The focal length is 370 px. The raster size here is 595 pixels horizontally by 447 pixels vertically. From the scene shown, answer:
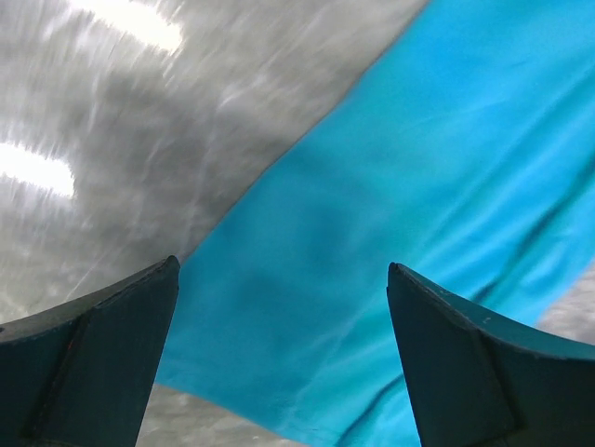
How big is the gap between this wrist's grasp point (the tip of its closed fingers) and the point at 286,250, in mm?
36

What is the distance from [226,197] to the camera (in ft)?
0.56

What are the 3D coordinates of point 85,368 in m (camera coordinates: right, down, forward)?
(-0.050, 0.034, 0.085)

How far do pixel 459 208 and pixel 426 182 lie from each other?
33 mm

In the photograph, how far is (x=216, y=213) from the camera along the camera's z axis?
17.2 centimetres

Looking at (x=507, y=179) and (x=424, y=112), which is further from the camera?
(x=507, y=179)

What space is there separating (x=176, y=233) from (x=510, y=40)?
0.647 feet

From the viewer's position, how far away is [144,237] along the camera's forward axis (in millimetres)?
164

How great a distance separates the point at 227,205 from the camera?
6.82 inches

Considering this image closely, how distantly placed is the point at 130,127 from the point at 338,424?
0.23 metres

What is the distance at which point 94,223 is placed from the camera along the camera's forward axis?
15.5 cm

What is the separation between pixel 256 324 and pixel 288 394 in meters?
0.06

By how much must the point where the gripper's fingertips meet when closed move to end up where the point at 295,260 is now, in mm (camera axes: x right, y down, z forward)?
(5, 0, 39)

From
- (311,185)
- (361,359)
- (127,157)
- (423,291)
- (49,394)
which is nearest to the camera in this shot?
(49,394)

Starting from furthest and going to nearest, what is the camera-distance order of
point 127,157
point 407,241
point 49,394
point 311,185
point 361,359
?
point 361,359 → point 407,241 → point 311,185 → point 127,157 → point 49,394

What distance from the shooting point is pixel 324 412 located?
23.9 centimetres

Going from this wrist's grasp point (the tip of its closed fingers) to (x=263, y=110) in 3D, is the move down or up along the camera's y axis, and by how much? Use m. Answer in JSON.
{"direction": "up", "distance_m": 0.070}

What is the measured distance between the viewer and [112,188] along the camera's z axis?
0.15 m

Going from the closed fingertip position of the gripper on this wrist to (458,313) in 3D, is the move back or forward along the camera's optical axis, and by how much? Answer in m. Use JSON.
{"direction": "back", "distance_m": 0.058}

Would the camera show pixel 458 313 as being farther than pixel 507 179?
No

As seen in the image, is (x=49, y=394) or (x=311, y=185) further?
(x=311, y=185)

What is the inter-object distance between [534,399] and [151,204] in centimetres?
15.0

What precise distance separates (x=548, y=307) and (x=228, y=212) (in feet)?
0.86

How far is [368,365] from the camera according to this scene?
0.784ft

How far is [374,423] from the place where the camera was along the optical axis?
0.851 ft

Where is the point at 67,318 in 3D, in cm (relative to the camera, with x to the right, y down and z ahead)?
(-5.3, 2.2, 8.4)

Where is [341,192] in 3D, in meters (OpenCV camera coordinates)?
(0.023, -0.017, 0.183)
